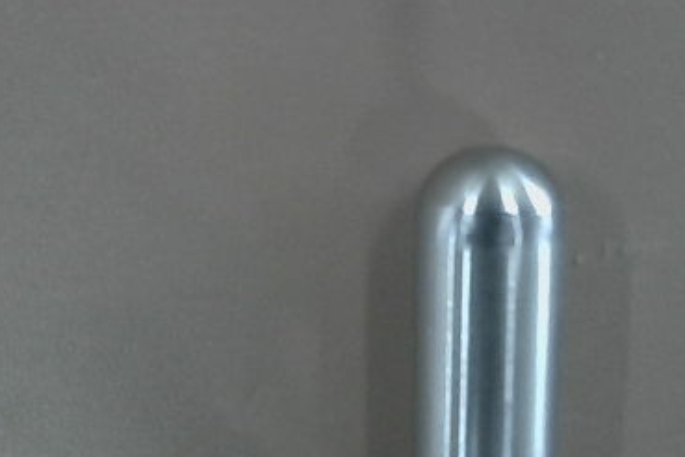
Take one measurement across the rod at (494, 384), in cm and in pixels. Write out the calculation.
Real size ~ 2.4 cm
Endpoints: (420, 383), (553, 386)
Size in the image = sqrt((553 - 420)**2 + (386 - 383)**2) = 133 px
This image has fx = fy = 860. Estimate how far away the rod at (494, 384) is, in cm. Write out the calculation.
Distance from the camera = focal length * real size / size in the image = 860 * 2.4 / 133 = 15.5 cm
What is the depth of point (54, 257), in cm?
15.2
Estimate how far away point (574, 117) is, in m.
0.151
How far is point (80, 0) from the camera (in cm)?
14.2
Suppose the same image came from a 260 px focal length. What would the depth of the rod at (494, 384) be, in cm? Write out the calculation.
Distance from the camera = focal length * real size / size in the image = 260 * 2.4 / 133 = 4.7 cm
